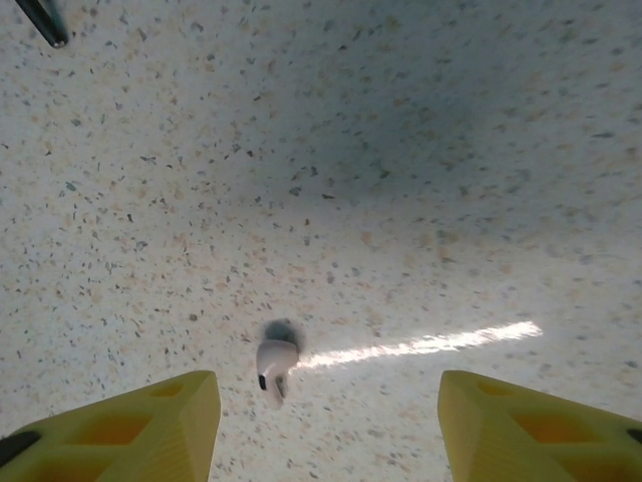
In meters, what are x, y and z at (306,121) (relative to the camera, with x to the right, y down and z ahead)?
(-0.005, -0.042, 0.133)

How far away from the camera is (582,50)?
11.1 centimetres

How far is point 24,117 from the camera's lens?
0.521 ft

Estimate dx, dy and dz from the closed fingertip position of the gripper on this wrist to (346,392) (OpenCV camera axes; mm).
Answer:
(8, 24, 63)

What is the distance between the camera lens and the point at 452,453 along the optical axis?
8.5cm

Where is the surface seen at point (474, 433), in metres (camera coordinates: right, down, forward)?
(0.028, 0.035, 0.073)

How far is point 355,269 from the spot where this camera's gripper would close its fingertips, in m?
0.057

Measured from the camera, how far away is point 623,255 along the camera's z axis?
0.121 m

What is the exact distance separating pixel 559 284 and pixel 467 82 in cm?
7.1

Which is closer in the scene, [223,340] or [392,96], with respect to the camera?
[392,96]

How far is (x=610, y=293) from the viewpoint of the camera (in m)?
0.125

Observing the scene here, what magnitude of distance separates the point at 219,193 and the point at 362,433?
4.38 inches

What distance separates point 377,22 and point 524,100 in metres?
0.051

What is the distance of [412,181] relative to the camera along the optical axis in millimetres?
130

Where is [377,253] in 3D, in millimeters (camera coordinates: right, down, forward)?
(20, 3, 139)

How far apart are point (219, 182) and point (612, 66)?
129 mm

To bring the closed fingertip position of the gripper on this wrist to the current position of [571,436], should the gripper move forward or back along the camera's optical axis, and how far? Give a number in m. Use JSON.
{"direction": "back", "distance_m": 0.026}

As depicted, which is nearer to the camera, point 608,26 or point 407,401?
point 608,26

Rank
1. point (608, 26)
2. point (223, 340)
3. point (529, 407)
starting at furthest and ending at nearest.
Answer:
point (223, 340) → point (608, 26) → point (529, 407)

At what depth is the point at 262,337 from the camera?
0.159 meters

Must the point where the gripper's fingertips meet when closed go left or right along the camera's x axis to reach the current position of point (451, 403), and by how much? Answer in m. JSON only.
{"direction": "right", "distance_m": 0.027}

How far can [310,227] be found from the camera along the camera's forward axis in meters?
0.143

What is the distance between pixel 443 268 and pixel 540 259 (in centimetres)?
3.0

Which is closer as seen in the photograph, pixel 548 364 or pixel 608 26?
pixel 608 26

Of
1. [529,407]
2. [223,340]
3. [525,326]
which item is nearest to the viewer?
[529,407]

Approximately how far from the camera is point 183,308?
0.164 metres
